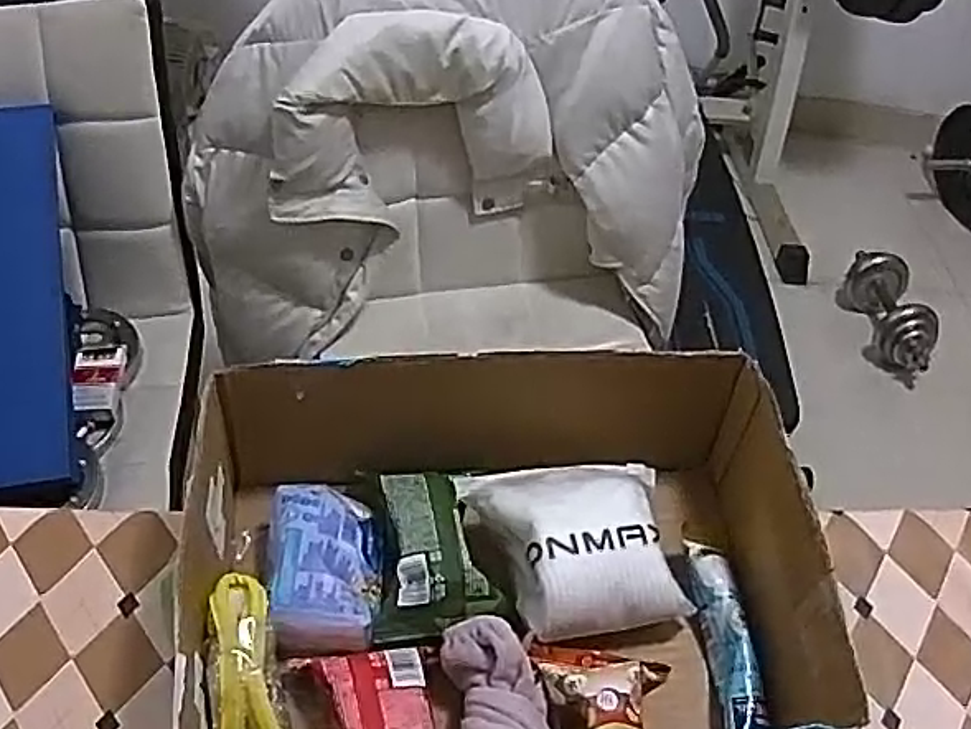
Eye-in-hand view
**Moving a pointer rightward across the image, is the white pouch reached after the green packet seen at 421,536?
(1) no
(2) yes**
(2) yes

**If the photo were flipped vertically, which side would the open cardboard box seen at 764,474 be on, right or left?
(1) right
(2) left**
(1) right

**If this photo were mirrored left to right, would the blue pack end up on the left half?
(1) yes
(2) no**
(2) no

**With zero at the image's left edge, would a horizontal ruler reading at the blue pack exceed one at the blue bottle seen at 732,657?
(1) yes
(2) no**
(2) no

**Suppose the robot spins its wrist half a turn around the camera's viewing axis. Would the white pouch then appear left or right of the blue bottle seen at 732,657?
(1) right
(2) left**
(1) right

